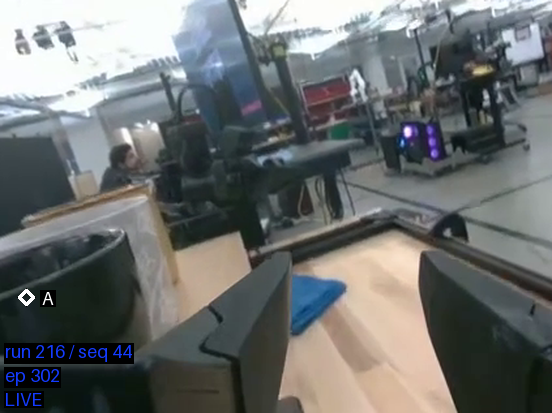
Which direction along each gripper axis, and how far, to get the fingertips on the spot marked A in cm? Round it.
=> 11 centimeters to the left, 3 centimeters down and 2 centimeters forward.
